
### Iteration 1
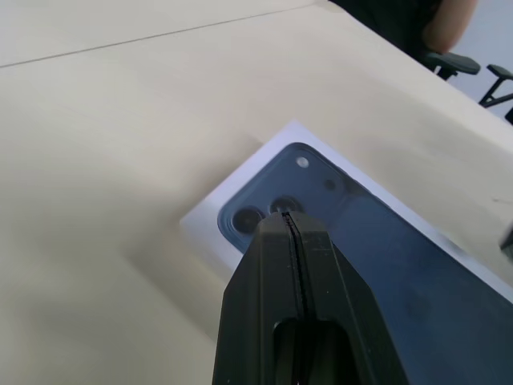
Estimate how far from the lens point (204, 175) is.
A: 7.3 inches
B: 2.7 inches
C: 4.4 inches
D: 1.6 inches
A: 7.3 inches

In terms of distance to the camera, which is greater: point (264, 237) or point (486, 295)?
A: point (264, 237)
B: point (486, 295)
B: point (486, 295)

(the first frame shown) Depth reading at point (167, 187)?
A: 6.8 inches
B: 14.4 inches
A: 6.8 inches


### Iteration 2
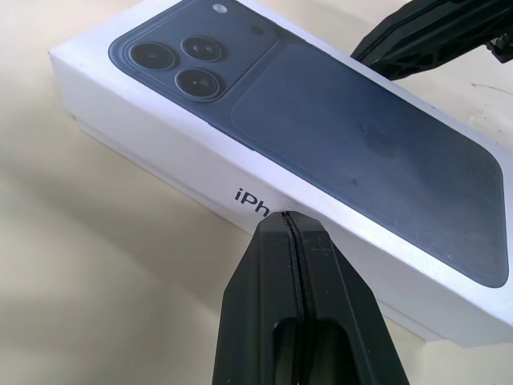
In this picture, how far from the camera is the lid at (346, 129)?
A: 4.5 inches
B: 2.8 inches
A: 4.5 inches

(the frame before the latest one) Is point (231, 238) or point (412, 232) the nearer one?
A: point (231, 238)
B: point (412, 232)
A: point (231, 238)

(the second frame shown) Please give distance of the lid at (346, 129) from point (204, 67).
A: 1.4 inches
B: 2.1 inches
B: 2.1 inches

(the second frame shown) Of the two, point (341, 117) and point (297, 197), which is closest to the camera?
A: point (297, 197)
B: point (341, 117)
A: point (297, 197)

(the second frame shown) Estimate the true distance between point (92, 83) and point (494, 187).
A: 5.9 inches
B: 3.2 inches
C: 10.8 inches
A: 5.9 inches

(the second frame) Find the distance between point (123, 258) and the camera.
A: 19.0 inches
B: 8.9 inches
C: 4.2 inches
C: 4.2 inches

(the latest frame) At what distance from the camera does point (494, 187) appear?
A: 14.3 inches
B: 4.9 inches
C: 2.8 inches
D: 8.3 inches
B: 4.9 inches

